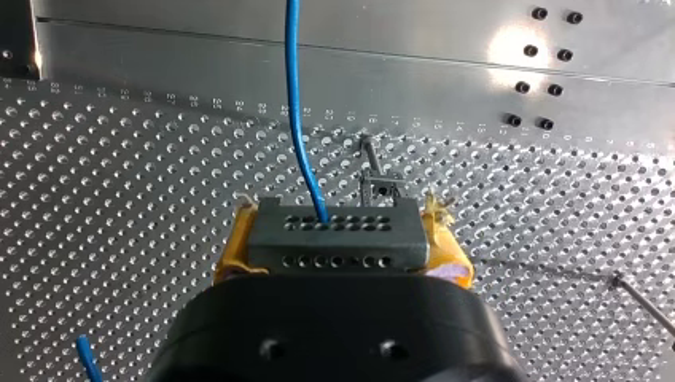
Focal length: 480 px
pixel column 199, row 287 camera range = 493 mm.
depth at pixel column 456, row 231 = 475 mm.
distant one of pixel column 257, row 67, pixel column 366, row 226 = Pixel column 257, row 67.
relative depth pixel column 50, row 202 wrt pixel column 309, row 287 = 370 mm.
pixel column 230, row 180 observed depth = 450 mm.
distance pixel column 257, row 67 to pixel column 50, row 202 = 239 mm.
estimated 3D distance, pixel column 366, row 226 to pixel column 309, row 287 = 37 mm.
